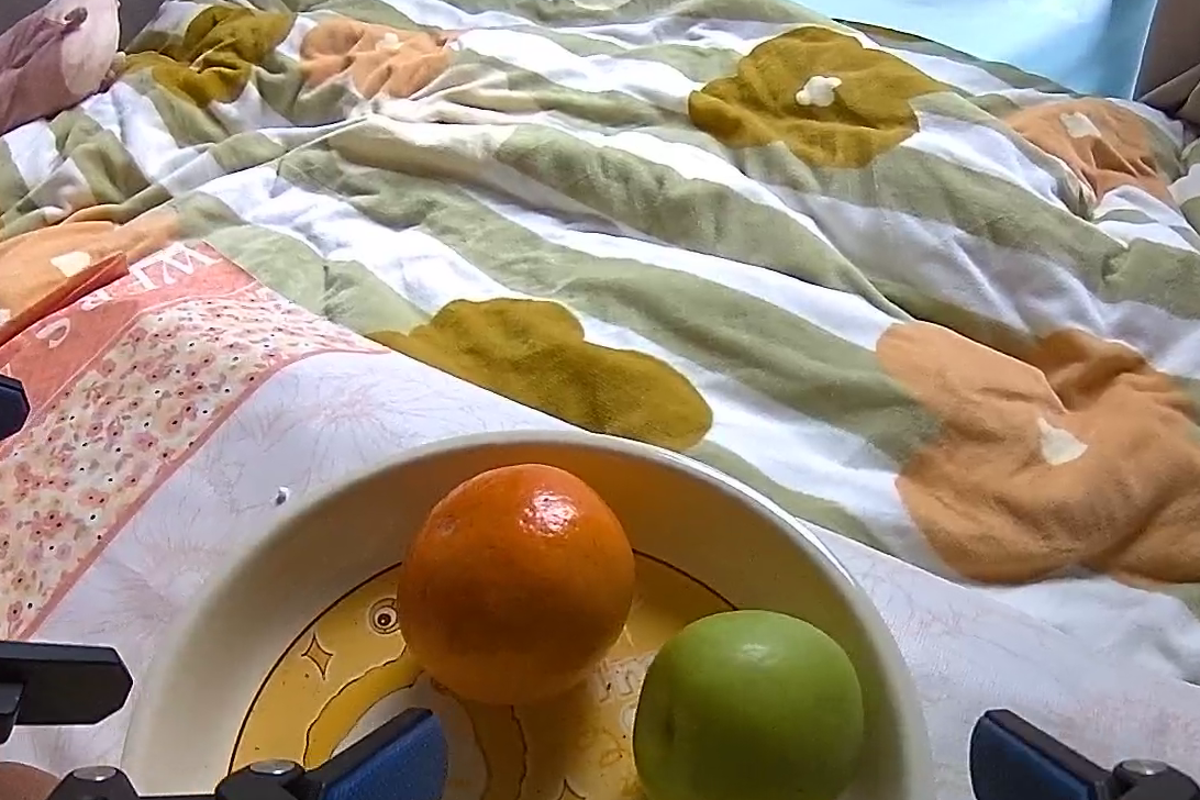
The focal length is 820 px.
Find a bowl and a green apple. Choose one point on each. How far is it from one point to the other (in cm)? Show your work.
Bowl: at (895, 681), depth ≈ 18.6 cm
Green apple: at (746, 723), depth ≈ 16.4 cm
Offset in the image plane ≈ 3.6 cm
Depth offset = 18.6 − 16.4 = 2.2 cm
Straight-line distance = √(offset in the image plane² + depth offset²) = √(3.6² + 2.2²) = 4.2 cm
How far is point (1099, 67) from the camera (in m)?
1.035
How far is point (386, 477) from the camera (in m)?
0.224
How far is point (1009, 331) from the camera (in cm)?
58.8
